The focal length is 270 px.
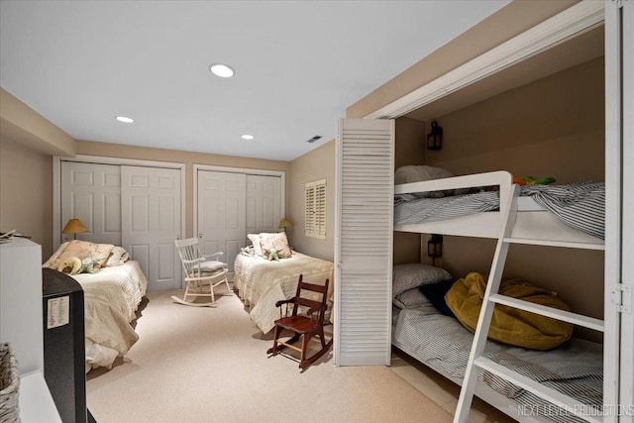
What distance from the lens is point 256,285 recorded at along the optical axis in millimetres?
3354

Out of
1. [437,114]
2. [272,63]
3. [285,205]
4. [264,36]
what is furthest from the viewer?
[285,205]

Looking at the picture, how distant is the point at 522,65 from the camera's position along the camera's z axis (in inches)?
77.8

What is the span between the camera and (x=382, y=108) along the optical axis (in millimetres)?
2254

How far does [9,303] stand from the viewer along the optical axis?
31.7 inches

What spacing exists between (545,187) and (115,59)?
2868 millimetres

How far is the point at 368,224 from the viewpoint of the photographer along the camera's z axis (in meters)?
2.27

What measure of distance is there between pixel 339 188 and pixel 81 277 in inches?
114

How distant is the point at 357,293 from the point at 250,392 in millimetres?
1092

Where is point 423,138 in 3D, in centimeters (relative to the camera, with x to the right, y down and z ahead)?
(127, -87, 316)

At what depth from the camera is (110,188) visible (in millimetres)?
4141

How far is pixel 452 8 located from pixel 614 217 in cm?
128

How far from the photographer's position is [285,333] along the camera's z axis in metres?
2.95

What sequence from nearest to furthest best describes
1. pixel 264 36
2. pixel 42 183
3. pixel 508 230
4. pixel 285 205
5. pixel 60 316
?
1. pixel 60 316
2. pixel 508 230
3. pixel 264 36
4. pixel 42 183
5. pixel 285 205

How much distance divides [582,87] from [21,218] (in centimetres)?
569

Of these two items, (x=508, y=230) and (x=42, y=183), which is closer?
(x=508, y=230)

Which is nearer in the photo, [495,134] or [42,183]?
[495,134]

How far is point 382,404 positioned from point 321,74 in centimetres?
249

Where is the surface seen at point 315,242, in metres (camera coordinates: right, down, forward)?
(-0.02, 0.51, 4.43)

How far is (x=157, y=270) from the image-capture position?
14.4 ft

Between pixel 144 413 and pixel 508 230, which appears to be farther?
pixel 144 413

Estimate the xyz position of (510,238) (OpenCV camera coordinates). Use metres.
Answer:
(1.01, 0.14, 1.39)

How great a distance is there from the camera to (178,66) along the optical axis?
2018 millimetres
